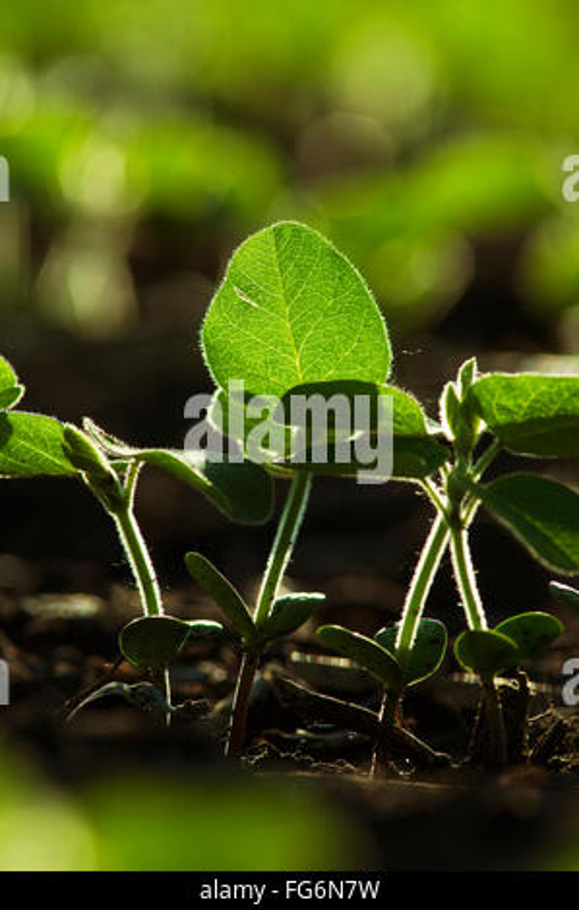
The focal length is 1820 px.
What's your best estimate of how long the plant stem at (266, 603) is?
=> roughly 5.9 cm
Okay, and how long is the small green sprout at (287, 359)?
=> roughly 10.2 cm
Tell me the distance from the viewpoint to the green leaf at (293, 316).
=> roughly 35.1 cm
teleop here, will the green leaf at (293, 316) fit between the pads at 8 cm open?
=> yes
Would you say the small green sprout at (287, 359) is wider than 8 cm?
=> no
